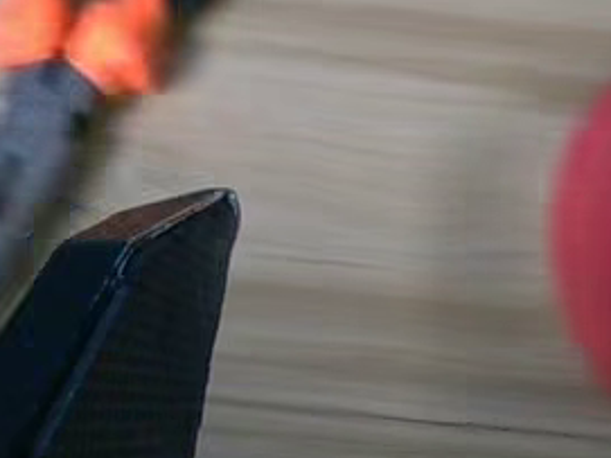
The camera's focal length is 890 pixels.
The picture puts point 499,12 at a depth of 21.9 centimetres.
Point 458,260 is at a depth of 19.4 centimetres.
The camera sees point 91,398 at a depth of 6.9 centimetres.
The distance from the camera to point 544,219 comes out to 19.5 centimetres.
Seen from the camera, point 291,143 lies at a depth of 20.8 centimetres.
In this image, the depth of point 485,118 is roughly 20.7 centimetres.
